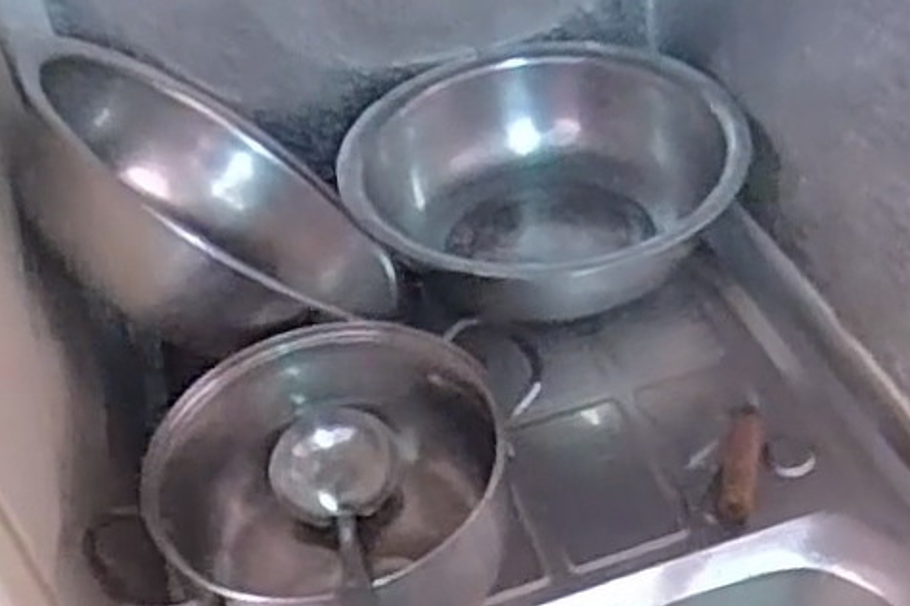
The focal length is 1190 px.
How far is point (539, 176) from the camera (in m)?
0.980
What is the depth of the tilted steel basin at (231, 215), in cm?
92.8
